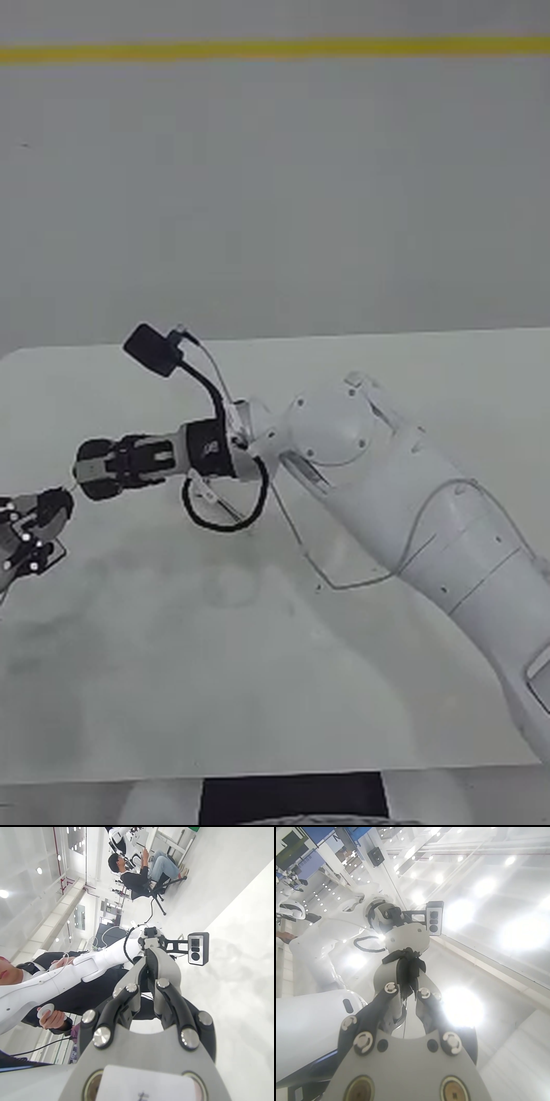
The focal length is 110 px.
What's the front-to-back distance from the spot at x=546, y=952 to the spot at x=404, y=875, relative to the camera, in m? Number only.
3.00
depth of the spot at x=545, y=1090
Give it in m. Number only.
1.54
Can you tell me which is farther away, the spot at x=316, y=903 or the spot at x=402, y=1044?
spot at x=316, y=903
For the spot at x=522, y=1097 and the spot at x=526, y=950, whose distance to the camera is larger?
spot at x=526, y=950
